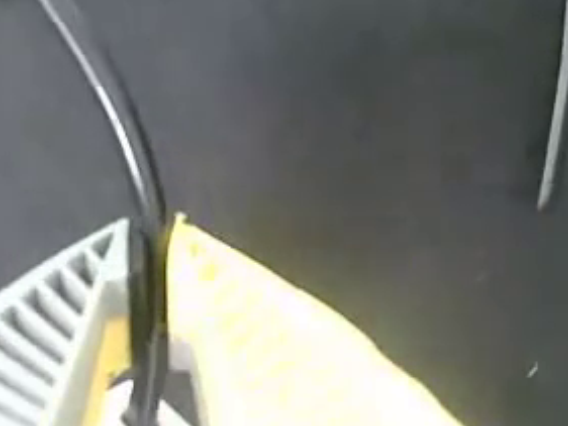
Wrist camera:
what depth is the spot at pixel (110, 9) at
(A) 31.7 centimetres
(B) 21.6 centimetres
B
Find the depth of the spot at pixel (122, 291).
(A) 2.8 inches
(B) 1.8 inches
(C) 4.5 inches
C
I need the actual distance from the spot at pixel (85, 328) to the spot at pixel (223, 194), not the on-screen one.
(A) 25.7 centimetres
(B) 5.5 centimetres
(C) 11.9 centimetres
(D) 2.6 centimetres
C
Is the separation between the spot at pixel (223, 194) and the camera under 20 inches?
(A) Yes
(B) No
A
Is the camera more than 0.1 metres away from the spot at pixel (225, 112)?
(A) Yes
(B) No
A
